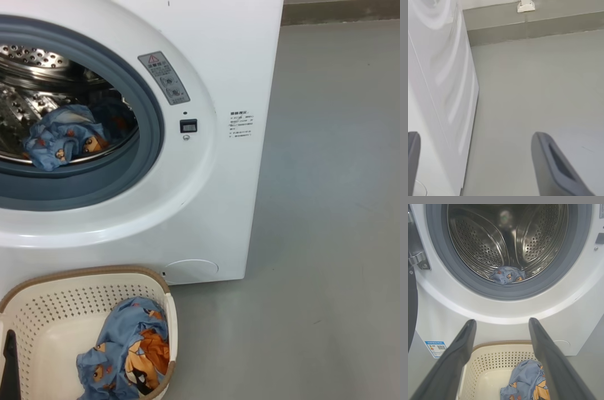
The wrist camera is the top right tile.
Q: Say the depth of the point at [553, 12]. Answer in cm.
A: 113.7
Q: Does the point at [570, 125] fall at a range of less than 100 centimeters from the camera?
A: yep
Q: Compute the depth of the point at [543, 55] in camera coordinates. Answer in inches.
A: 40.7
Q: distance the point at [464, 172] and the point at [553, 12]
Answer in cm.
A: 76.4
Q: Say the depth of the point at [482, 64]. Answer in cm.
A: 104.4
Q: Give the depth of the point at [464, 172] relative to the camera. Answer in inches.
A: 25.4
